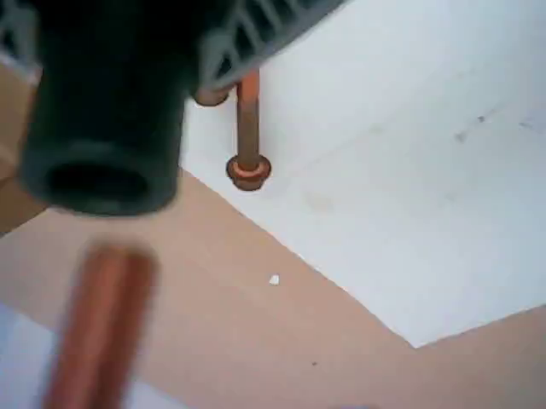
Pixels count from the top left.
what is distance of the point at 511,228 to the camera 32 cm
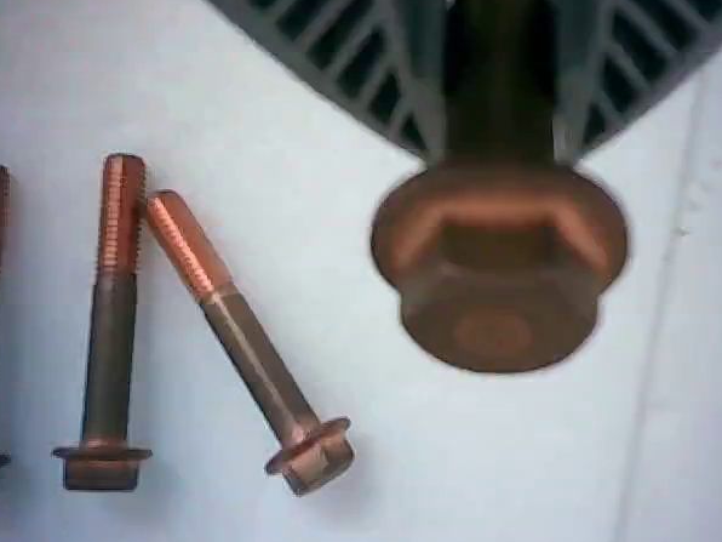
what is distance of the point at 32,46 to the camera 23 cm
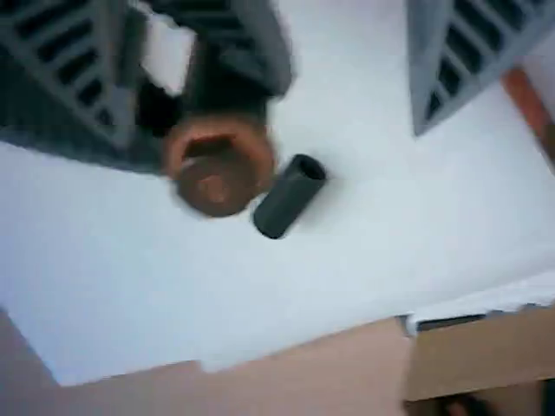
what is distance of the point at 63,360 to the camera 25 cm
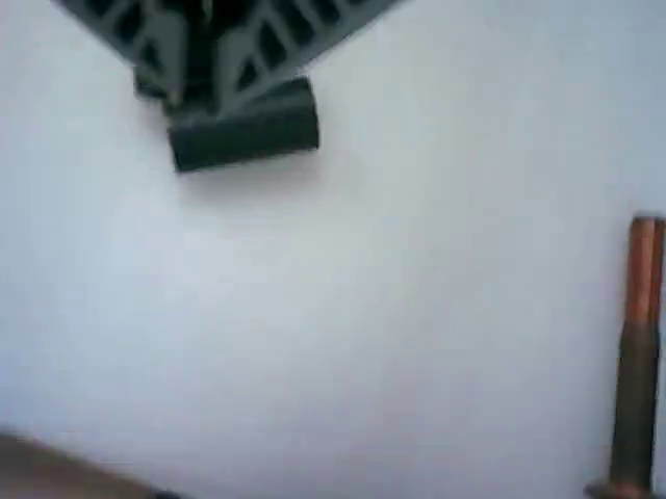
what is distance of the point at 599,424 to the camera 27 cm
